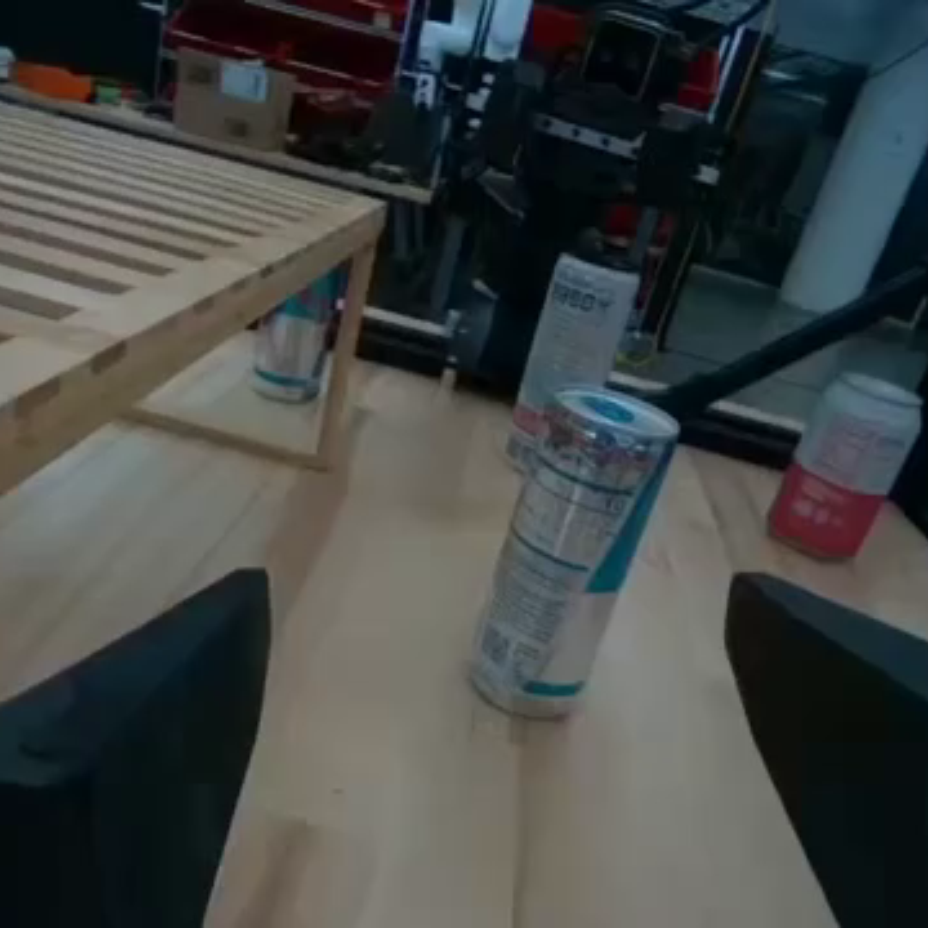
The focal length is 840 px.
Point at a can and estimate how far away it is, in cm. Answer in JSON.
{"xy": [604, 449], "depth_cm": 30.8}
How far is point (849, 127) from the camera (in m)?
4.814
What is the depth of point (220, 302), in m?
0.228
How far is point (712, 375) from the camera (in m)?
0.726
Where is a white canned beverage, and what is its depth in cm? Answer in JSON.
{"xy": [576, 336], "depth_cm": 55.0}
